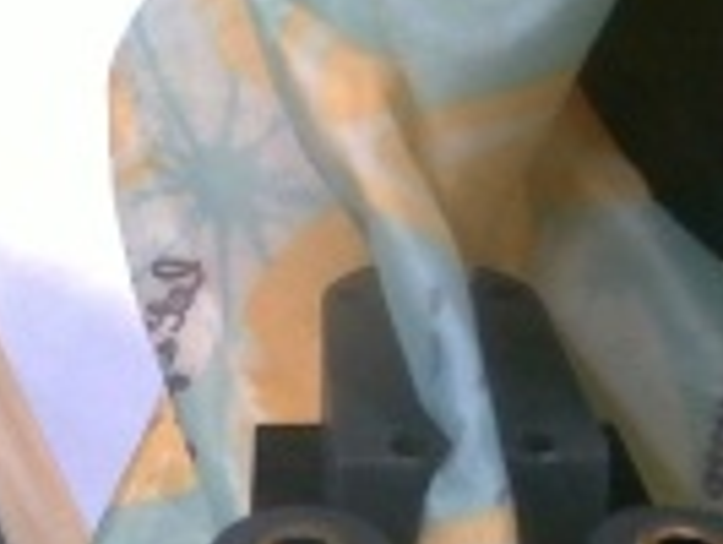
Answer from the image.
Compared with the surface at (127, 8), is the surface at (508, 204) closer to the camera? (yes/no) Yes.
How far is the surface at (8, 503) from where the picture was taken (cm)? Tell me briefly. Approximately 20.3 cm.
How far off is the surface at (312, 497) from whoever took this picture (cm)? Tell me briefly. 8.7 cm.
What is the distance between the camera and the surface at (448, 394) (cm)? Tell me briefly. About 8.7 cm.
